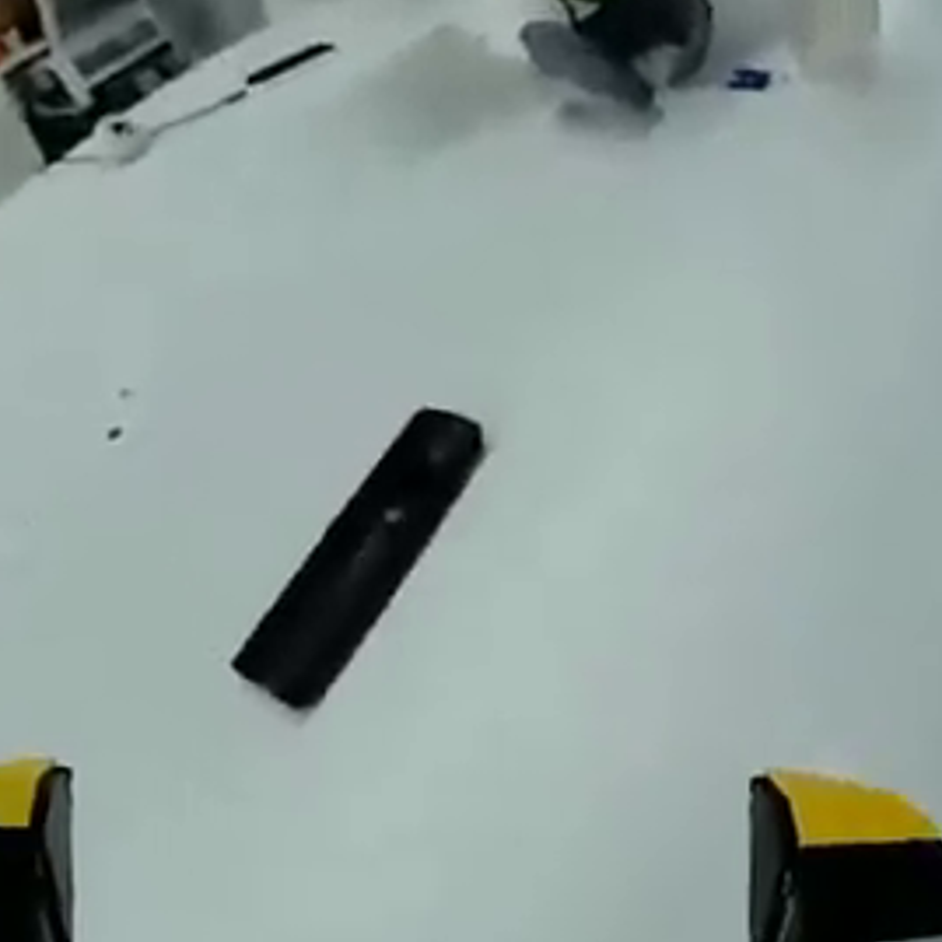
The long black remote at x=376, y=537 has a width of 3.9 centimeters.
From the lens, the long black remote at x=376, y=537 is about 31.2 centimeters away.
